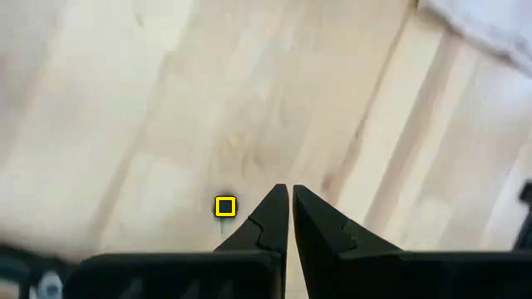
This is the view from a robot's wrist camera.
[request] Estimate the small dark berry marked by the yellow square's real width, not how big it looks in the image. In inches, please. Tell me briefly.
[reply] roughly 1.0 inches
